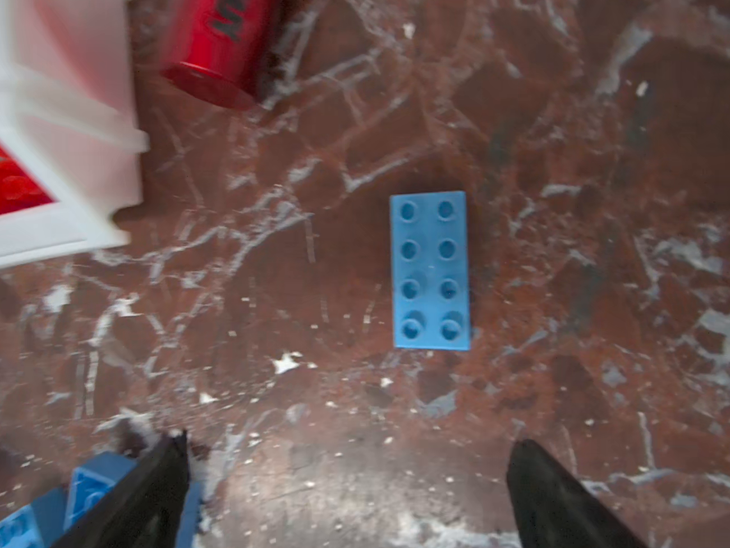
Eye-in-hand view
Q: If the studs-up blue brick seen at (429, 270) marks the destination, how far should the red spray bottle seen at (231, 0) travel left/right, up/down and forward/back as the camera sees it?
a) left by 86 mm; up by 110 mm; forward by 2 mm b) right by 86 mm; down by 110 mm; forward by 2 mm c) left by 86 mm; down by 110 mm; forward by 2 mm d) right by 86 mm; up by 110 mm; forward by 2 mm
A: b
Q: Is the studs-up blue brick seen at (429, 270) narrow enough for fingers limited to a 16 mm opening?
a) Yes b) No
A: b
